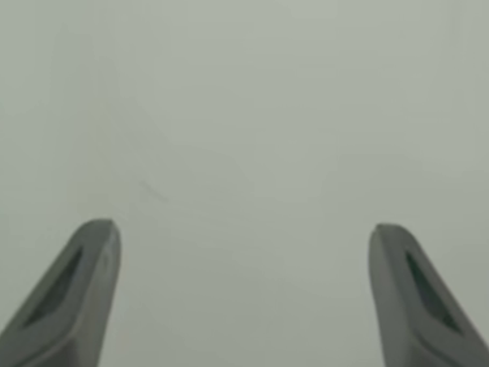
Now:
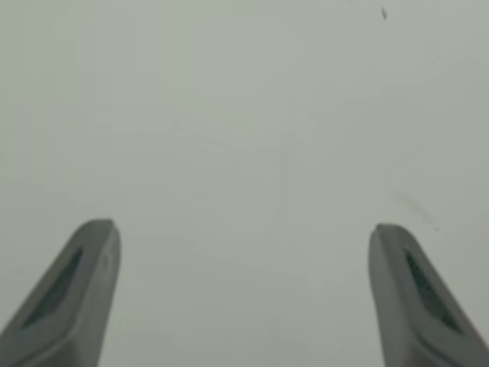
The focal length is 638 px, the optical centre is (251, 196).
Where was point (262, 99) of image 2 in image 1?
out of view
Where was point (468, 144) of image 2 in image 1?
out of view
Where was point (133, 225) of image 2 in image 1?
[299, 102]
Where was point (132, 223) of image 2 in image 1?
[297, 101]
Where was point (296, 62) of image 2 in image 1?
out of view
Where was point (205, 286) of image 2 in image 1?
[374, 155]
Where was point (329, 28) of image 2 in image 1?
out of view
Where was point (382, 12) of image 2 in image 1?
out of view
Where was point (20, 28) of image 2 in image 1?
out of view
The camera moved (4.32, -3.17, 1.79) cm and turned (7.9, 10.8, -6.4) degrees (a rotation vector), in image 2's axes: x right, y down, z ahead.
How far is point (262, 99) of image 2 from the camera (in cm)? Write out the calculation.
Match in image 1: out of view, so can't triangulate
Depth by eye ≈ 52.9 cm
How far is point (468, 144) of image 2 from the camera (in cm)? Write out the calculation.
Match in image 1: out of view, so can't triangulate
Depth by eye ≈ 52.5 cm
